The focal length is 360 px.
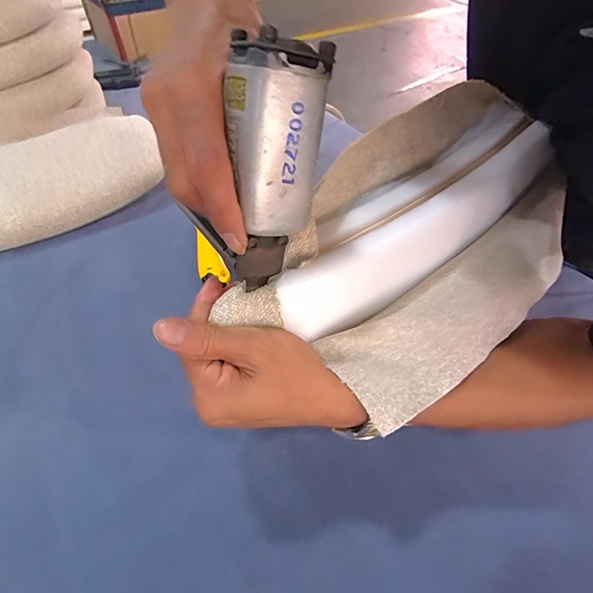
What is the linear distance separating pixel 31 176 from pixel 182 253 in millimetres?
239

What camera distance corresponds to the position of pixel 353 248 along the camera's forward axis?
0.775 feet

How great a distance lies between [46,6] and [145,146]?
24.4 cm

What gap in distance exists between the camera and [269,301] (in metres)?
0.23

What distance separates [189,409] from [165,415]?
0.03 meters

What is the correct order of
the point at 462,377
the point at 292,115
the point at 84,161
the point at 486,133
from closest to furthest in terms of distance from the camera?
1. the point at 292,115
2. the point at 462,377
3. the point at 486,133
4. the point at 84,161

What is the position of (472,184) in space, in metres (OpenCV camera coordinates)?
(0.135, -0.086, 0.275)

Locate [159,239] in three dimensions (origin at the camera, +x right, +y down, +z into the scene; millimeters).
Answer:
(-198, -83, 519)

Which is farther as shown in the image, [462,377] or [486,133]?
[486,133]

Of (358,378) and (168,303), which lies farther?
(168,303)

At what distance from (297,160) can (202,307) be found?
114mm

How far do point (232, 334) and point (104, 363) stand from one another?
0.870 feet

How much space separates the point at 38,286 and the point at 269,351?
41.9 cm

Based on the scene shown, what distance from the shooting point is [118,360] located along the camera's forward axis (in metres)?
0.41

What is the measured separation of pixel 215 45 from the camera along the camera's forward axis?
18.3cm

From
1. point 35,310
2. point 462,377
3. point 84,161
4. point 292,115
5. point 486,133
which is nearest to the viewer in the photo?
point 292,115

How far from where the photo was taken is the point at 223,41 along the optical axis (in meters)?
0.18

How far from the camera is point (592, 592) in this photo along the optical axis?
12.91 inches

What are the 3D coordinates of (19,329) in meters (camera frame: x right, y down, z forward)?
(-0.336, 0.040, 0.433)

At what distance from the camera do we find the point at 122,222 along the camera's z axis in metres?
0.54

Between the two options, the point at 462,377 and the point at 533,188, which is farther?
the point at 533,188

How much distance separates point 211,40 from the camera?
0.18 meters

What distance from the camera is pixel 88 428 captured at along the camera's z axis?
0.36 metres
